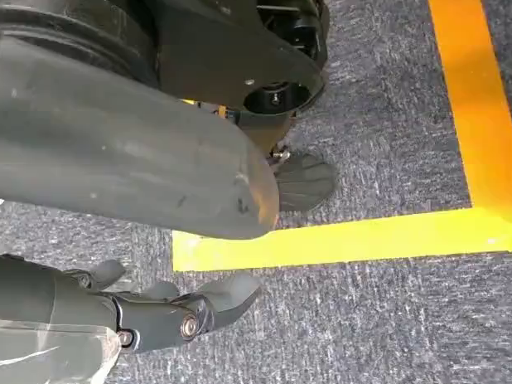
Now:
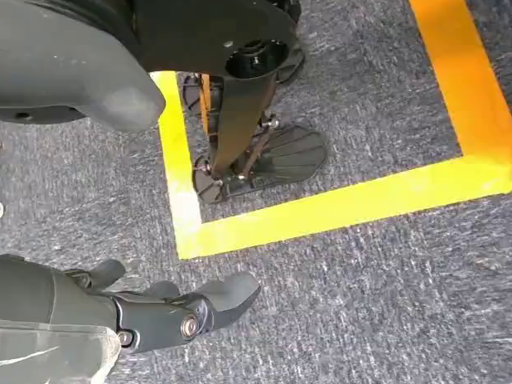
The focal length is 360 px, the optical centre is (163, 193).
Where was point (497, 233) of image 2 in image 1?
[496, 290]
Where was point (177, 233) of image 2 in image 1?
[175, 244]
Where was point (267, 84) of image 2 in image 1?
[283, 118]
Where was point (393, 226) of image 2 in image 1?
[391, 269]
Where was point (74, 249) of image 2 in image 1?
[71, 245]
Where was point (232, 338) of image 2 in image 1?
[216, 357]
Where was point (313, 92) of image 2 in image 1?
[328, 121]
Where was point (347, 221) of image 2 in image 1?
[346, 256]
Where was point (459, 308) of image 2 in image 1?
[448, 360]
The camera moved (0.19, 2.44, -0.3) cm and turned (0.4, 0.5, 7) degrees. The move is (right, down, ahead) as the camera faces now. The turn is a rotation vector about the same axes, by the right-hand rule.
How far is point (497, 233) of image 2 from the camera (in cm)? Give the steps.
Match in image 1: (496, 290)
Lens distortion: small
Without the rotation = (496, 290) rotated by (-0.4, -0.5, -7) degrees = (500, 251)
Disparity in y = 251 - 233 = 18 px
Pixels from centre = 251 - 193 = 58 px
Depth = (focal length * move down - pixels from centre * move ahead) / disparity = (360 * 2.44 - 58 * (-0.3)) / 18 = (878.4 - (-17.4)) / 18 = 895.8 / 18 = 49.8 cm
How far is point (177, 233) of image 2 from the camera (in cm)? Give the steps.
Match in image 1: (175, 244)
Lens distortion: small
Without the rotation = (175, 244) rotated by (-0.4, -0.5, -7) degrees = (178, 245)
Disparity in y = 245 - 233 = 12 px
Pixels from centre = 245 - 193 = 52 px
Depth = (focal length * move down - pixels from centre * move ahead) / disparity = (360 * 2.44 - 52 * (-0.3)) / 12 = (878.4 - (-15.6)) / 12 = 894 / 12 = 74.5 cm
